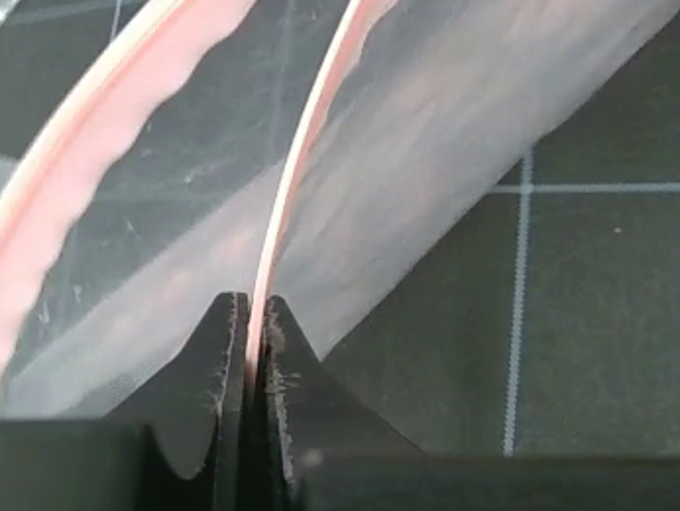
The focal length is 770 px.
* **depth reading for pixel (195, 209):** 34 centimetres.
* **farther from viewpoint pixel (256, 40) vs pixel (563, 323):** Pixel (256, 40).
* **true distance pixel (256, 40) to pixel (260, 126):** 4 centimetres.
* **Euclidean distance pixel (260, 394) to pixel (675, 289):** 20 centimetres.
* **distance camera to pixel (606, 148):** 28 centimetres.
* **pixel (260, 126) behind pixel (260, 394) (depth):** 24 centimetres.
* **pixel (675, 289) depth from viewpoint:** 26 centimetres.
